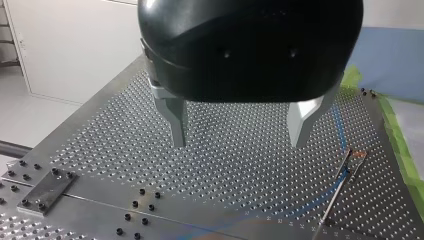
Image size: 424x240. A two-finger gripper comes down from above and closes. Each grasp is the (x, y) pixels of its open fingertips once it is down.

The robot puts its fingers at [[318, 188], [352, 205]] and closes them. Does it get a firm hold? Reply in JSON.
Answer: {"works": false, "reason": "misses"}

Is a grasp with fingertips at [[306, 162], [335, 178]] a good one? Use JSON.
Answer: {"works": false, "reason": "misses"}

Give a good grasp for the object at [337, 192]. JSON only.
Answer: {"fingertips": [[332, 181], [350, 189]]}

